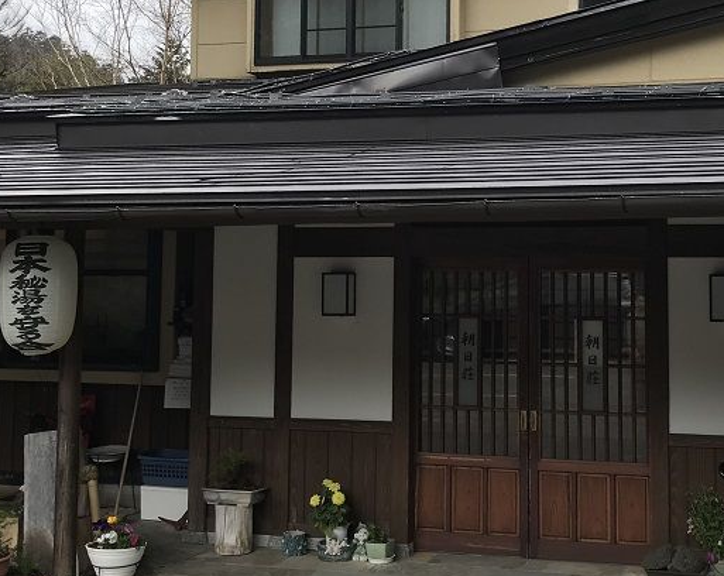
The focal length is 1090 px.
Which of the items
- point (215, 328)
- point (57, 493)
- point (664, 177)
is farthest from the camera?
point (215, 328)

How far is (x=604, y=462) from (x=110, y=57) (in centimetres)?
2565

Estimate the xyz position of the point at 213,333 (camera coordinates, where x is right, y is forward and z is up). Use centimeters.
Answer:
(-128, 980, -39)

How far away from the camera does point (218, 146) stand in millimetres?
7829

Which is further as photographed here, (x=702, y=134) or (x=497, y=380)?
(x=497, y=380)

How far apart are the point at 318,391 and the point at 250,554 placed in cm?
143

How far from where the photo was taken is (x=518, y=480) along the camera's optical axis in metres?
8.87

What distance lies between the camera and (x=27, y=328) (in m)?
7.75

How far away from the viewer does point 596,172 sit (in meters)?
6.36

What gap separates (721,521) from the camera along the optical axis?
26.2 ft

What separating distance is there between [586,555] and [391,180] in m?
3.72

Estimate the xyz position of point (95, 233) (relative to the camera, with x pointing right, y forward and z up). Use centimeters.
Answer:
(-252, 1069, 53)

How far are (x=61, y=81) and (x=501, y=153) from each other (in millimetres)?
23862

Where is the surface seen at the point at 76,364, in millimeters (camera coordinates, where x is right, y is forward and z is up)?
(-1948, 7843, -516)

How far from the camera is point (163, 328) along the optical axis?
34.5 feet

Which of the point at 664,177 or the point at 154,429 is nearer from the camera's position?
the point at 664,177

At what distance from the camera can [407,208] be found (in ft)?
21.5

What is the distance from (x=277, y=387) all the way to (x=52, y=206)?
2.88 m

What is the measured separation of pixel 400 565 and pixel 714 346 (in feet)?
10.0

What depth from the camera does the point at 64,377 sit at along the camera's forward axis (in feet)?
25.7

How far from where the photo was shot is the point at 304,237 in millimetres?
9499

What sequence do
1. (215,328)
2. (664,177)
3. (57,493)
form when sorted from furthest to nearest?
(215,328)
(57,493)
(664,177)

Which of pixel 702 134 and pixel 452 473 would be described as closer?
pixel 702 134
